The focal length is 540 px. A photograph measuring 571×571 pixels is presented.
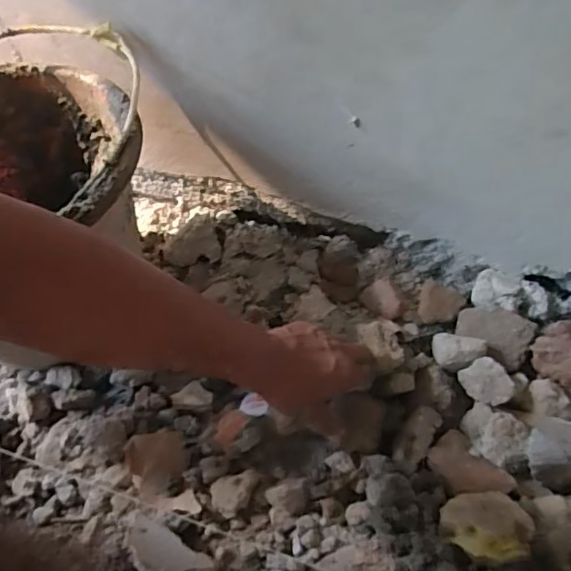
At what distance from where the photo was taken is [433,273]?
62.1 cm

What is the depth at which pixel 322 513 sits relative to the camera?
0.46m

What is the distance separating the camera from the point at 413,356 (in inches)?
21.59

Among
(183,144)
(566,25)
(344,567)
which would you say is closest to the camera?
(566,25)

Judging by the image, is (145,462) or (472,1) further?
(145,462)

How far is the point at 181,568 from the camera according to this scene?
0.42m

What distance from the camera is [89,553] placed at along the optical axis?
444mm

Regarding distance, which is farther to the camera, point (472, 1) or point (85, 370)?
point (85, 370)

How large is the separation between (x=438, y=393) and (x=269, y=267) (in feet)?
0.75

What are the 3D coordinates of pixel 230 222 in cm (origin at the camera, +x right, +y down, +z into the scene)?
(-6.7, -7.6, 66.1)

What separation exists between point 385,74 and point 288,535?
0.40 meters

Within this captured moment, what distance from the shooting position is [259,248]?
2.069ft

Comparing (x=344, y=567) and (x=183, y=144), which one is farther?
(x=183, y=144)

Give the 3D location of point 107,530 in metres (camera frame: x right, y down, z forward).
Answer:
(-0.147, 0.201, 0.453)

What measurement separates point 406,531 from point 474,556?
5.4cm

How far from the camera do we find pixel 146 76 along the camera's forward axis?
55.0 cm

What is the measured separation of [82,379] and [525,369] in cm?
45.2

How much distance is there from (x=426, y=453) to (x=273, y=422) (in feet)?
0.48

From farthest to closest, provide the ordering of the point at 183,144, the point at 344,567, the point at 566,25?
1. the point at 183,144
2. the point at 344,567
3. the point at 566,25

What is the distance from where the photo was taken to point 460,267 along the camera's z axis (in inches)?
23.62

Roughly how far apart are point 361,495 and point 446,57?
379 millimetres

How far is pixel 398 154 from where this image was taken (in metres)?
0.52

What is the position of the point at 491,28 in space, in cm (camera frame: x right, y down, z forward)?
(15.6, -19.5, 40.4)
